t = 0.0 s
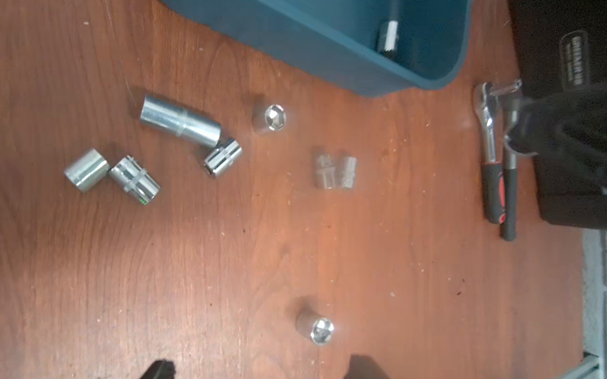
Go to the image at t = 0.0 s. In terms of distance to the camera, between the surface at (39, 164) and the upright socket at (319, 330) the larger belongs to the upright socket at (319, 330).
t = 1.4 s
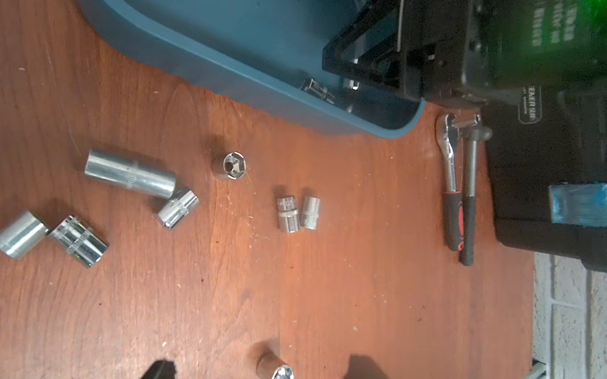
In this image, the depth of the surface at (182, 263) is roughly 20cm.
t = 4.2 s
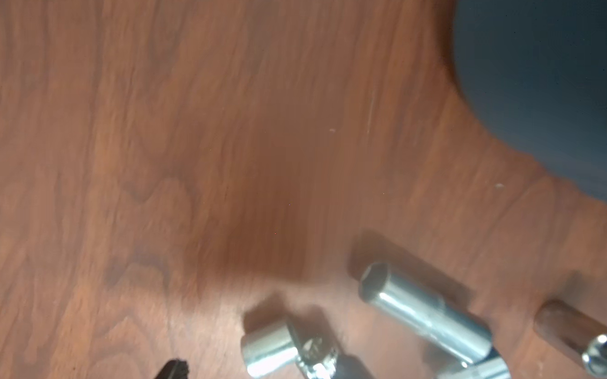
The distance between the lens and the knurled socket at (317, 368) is 11cm.
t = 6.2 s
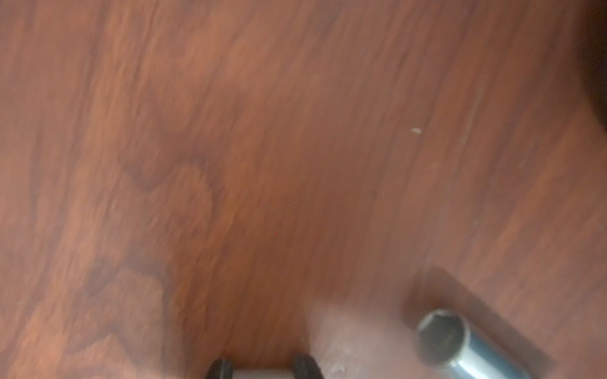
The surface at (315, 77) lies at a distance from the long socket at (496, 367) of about 9cm.
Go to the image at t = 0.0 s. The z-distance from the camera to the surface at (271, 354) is 23cm.
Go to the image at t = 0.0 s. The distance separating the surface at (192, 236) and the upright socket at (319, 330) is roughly 12cm.
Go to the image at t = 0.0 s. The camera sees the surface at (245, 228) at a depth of 22cm.
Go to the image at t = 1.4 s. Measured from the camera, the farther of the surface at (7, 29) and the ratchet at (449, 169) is the ratchet at (449, 169).
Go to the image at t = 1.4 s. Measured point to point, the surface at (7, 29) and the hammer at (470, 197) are 45cm apart.
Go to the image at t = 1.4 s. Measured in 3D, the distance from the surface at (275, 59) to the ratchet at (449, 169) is 25cm.
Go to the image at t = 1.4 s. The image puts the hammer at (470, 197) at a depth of 41cm.
